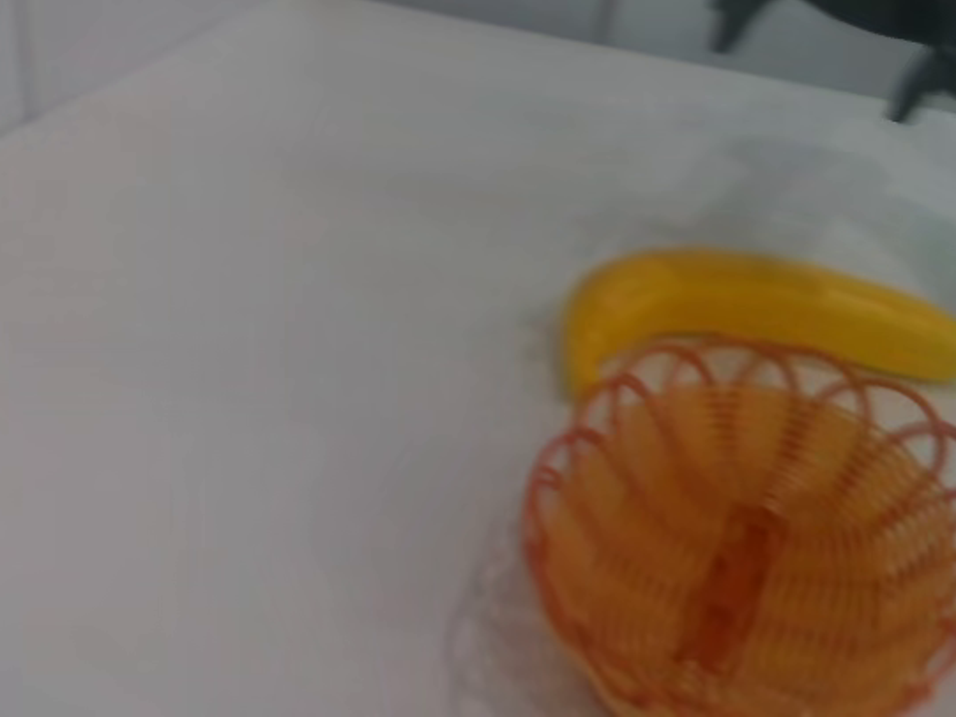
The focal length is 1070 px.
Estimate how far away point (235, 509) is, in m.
0.35
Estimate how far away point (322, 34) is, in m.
0.77
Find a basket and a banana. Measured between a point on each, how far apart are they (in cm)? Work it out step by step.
Basket: at (552, 505), depth: about 31.5 cm
Banana: at (758, 302), depth: about 45.0 cm
Offset across the image: about 11.4 cm
Depth offset = 45.0 - 31.5 = 13.5 cm
Total distance = sqrt(offset across the image^2 + depth offset^2) = sqrt(11.4^2 + 13.5^2) = 17.7 cm
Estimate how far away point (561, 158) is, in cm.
62.2
